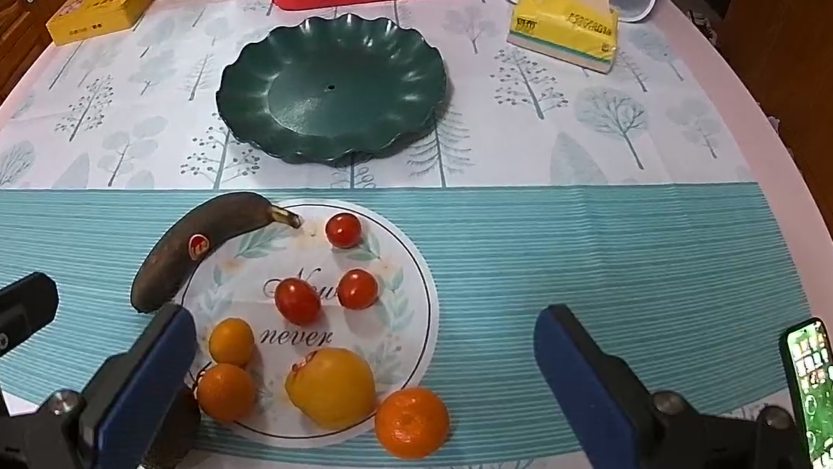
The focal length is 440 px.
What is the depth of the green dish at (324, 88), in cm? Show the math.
Actual size ~ 23.9 cm
Opposite edges: (219, 112), (443, 64)
Size in the image = sqrt((443 - 219)**2 + (112 - 64)**2) = 229 px
Distance = focal length * actual size / size in the image = 440 * 23.9 / 229 = 45.9 cm
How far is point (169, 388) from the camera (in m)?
0.093
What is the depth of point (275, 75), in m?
0.488
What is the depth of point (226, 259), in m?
0.348
